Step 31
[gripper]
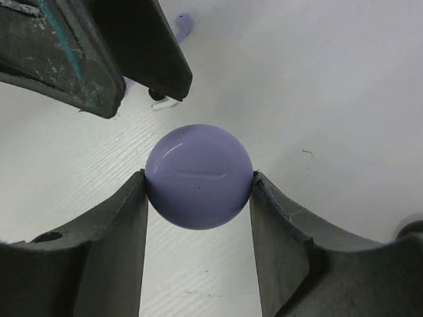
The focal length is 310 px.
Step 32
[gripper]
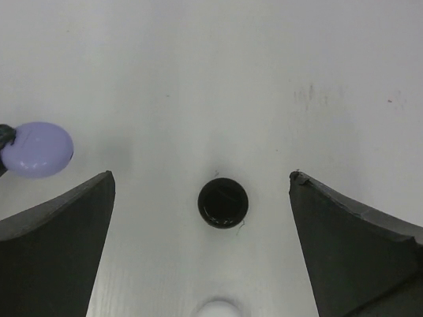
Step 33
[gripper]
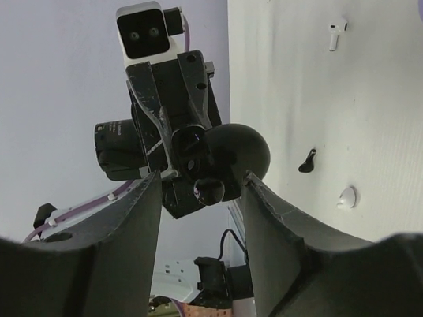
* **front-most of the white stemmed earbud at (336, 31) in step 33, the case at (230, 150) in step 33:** case
